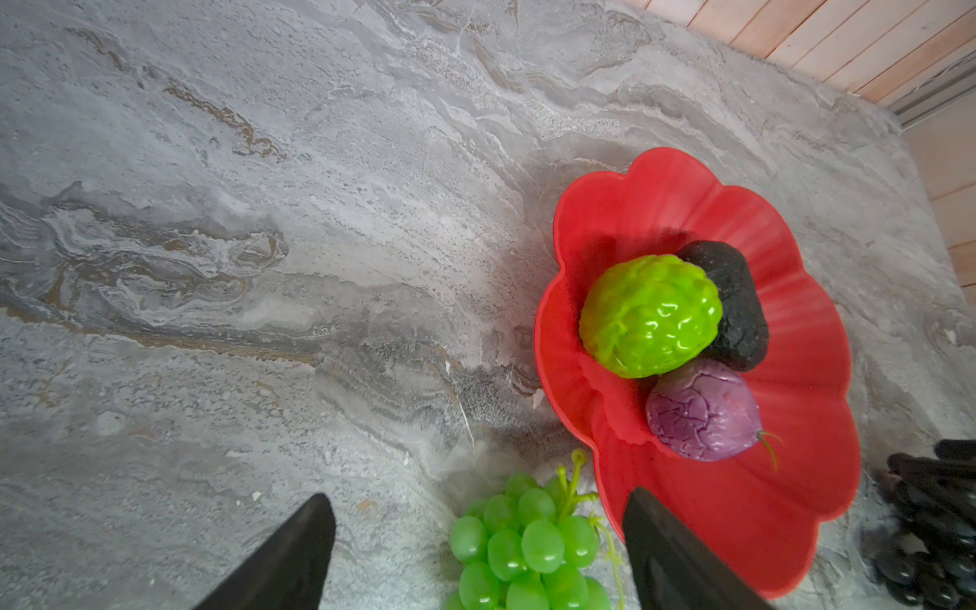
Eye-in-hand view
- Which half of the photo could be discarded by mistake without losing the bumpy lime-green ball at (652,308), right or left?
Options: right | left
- left
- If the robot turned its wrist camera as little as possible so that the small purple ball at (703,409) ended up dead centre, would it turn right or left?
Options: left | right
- right
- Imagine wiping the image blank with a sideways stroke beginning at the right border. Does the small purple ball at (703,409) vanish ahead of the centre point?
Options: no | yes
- yes
